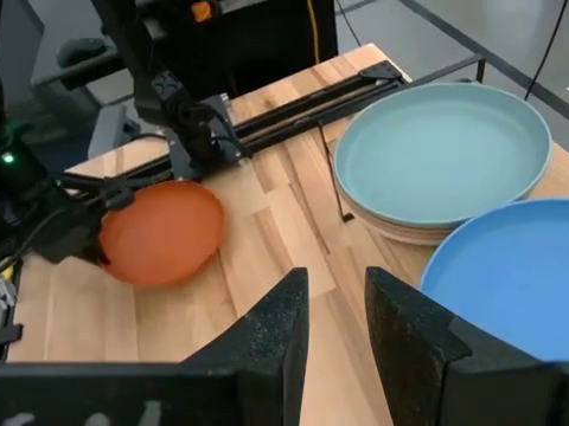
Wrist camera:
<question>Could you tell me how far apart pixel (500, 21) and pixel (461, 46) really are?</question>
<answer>32.9 cm.</answer>
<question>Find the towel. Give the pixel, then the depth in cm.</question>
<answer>Not in frame.</answer>
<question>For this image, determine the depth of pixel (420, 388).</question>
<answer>6.9 cm.</answer>
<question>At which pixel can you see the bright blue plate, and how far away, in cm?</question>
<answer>(544, 278), 27.8 cm</answer>
